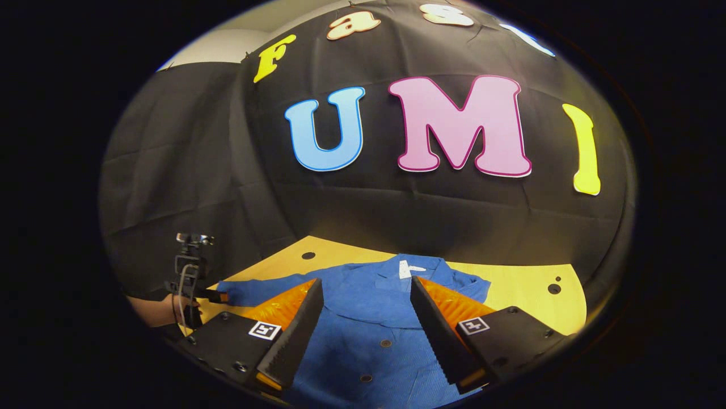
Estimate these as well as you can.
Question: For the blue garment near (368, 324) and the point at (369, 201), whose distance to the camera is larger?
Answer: The point at (369, 201).

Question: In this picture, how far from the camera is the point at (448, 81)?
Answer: 31.6 cm.

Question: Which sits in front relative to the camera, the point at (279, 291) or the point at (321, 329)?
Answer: The point at (321, 329).

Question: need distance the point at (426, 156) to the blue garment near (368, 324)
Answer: 47.7 cm.

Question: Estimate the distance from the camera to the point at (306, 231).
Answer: 82.2 cm.

